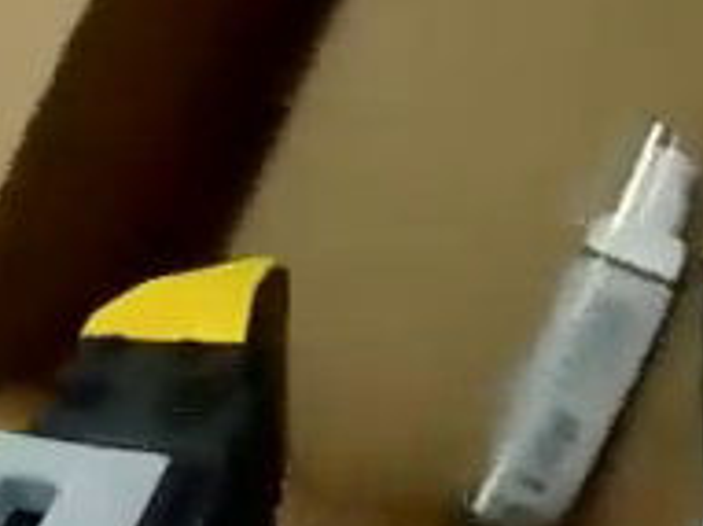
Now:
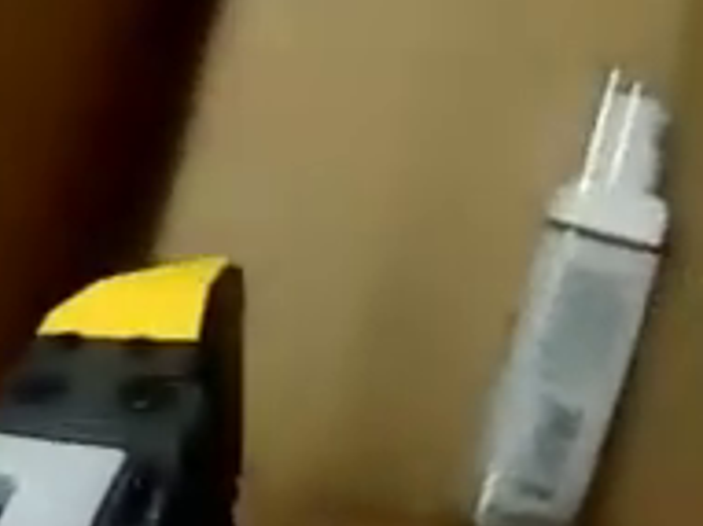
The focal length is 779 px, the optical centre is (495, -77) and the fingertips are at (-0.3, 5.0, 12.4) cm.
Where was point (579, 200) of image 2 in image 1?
[610, 233]
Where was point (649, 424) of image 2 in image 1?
[642, 436]
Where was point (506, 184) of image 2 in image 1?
[549, 213]
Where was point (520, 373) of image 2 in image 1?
[536, 381]
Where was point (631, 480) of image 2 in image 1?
[619, 484]
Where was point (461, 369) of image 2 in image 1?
[484, 372]
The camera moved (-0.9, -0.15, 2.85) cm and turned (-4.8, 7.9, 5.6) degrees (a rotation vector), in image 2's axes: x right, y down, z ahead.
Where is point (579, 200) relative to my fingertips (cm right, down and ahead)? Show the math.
Match in image 1: (610, 233)
Lens distortion: too large to triangulate
Estimated depth ≈ 16.9 cm
Right of the camera ≈ 1.9 cm
Down from the camera ≈ 6.3 cm
Offset = (right, down, depth) − fingertips = (1.9, 6.3, 16.9) − (-0.3, 5.0, 12.4) = (2.2, 1.3, 4.5) cm
Between the fingers? no
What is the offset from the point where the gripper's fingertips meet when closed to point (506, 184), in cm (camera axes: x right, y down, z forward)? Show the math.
Match in image 1: (549, 213)
Lens distortion: too large to triangulate
Estimated depth ≈ 19.2 cm
Right of the camera ≈ 0.3 cm
Down from the camera ≈ 6.7 cm
Offset = (right, down, depth) − fingertips = (0.3, 6.7, 19.2) − (-0.3, 5.0, 12.4) = (0.6, 1.7, 6.8) cm
Between the fingers? no
